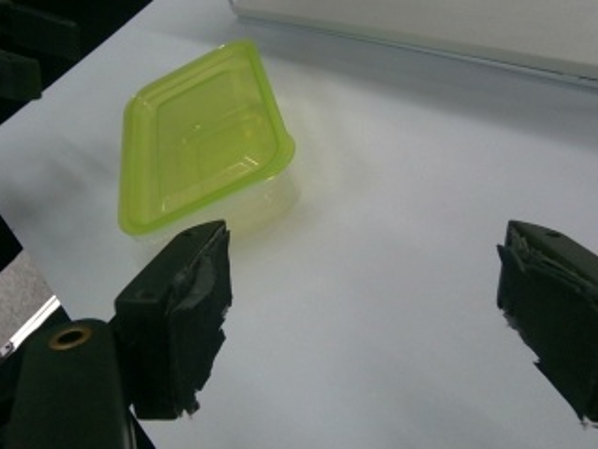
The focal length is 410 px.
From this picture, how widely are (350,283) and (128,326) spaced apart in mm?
159

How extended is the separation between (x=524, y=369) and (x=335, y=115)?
204mm

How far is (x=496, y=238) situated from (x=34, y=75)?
0.259m

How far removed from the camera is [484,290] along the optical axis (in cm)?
18.7

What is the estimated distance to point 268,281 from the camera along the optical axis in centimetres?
23.9

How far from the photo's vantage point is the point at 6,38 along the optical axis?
10.88 inches

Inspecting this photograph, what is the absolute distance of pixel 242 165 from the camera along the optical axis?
0.775ft

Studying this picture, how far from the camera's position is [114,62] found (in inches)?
19.21

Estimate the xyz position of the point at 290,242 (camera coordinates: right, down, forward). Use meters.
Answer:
(-0.005, 0.011, 0.248)

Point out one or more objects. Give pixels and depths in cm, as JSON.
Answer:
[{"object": "box", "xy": [200, 131], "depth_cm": 27.4}]

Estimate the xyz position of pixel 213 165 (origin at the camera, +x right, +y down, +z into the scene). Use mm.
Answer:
(-50, -35, 247)

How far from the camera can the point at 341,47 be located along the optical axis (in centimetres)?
33.8

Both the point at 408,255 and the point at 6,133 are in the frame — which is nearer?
the point at 408,255

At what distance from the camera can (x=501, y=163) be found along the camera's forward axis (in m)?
0.220

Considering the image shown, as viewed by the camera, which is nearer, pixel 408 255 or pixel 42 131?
pixel 408 255

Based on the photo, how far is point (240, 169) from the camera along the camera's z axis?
0.234 meters

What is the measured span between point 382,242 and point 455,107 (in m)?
0.106

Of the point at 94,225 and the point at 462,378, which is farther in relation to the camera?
the point at 94,225
